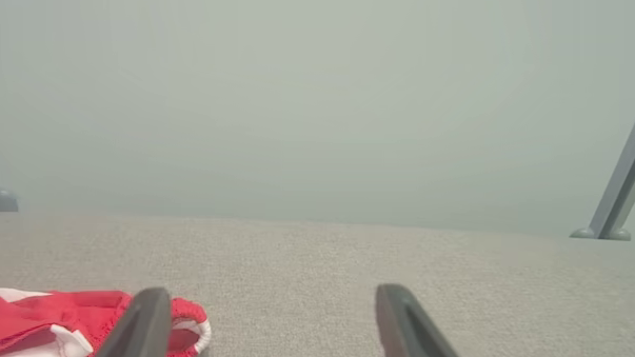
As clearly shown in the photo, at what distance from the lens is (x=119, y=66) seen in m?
0.73

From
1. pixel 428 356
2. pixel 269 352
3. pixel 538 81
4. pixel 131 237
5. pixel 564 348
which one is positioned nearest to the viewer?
pixel 428 356

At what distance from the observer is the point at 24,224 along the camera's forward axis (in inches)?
18.03

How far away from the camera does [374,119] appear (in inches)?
31.57

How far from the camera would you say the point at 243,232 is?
0.47 m

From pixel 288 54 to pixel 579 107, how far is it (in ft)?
1.47

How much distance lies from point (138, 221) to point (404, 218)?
1.653 feet

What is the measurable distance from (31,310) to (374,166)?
2.005 ft

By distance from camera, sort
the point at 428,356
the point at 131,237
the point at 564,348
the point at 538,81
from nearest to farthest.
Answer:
the point at 428,356, the point at 564,348, the point at 131,237, the point at 538,81

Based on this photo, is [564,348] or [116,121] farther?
[116,121]

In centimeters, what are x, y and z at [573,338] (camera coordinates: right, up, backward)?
(18.5, -11.5, -36.9)

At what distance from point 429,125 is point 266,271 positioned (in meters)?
0.48

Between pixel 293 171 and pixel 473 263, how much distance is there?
405 millimetres

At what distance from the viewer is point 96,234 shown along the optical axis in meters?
0.45

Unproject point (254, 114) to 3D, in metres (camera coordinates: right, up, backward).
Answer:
(-0.092, 0.091, -0.777)

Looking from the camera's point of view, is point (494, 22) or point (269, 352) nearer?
point (269, 352)

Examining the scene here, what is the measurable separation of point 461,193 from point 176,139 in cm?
45.9

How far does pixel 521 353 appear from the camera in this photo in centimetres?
34.5

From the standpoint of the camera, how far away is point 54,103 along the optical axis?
74.2cm

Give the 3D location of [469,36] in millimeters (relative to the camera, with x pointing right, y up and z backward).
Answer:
(210, 193, -772)

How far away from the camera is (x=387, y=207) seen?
0.86 metres

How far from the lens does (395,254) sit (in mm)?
462

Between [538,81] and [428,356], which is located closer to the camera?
[428,356]
